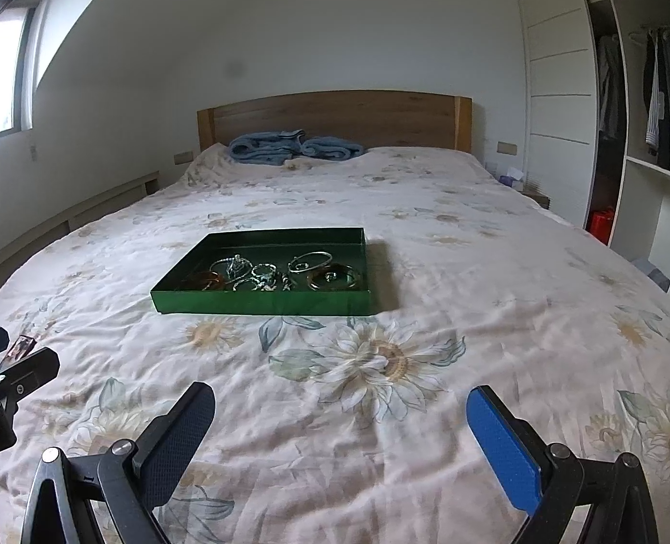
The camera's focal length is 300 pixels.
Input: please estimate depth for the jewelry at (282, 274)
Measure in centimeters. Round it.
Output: Around 44 cm.
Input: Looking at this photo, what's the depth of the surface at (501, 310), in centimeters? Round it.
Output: Around 33 cm.
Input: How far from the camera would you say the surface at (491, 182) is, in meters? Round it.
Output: Around 1.21 m.
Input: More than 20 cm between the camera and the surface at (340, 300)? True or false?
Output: True.
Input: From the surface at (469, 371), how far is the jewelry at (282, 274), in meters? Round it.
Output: Around 0.29 m.
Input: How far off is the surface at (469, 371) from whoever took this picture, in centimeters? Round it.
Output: Around 25 cm.
